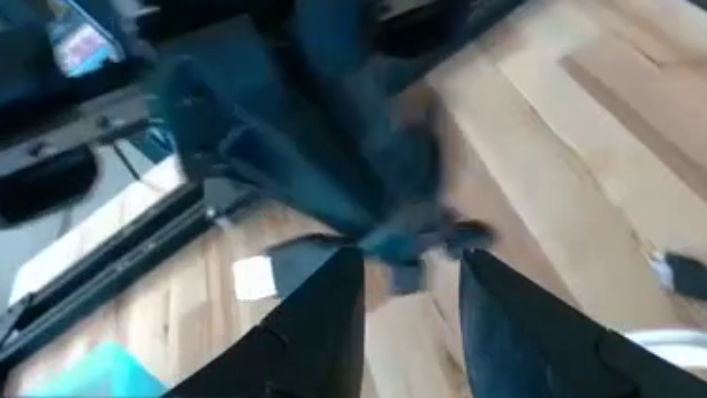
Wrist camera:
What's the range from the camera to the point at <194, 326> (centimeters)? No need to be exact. Approximately 53 centimeters
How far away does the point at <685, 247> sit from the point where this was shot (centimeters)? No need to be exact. Approximately 33 centimeters
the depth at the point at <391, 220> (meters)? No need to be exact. Approximately 0.16 meters
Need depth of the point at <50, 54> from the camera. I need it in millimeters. Approximately 161 millimeters
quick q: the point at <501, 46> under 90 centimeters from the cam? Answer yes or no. Yes
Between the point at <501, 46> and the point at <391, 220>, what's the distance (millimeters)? Approximately 401 millimeters
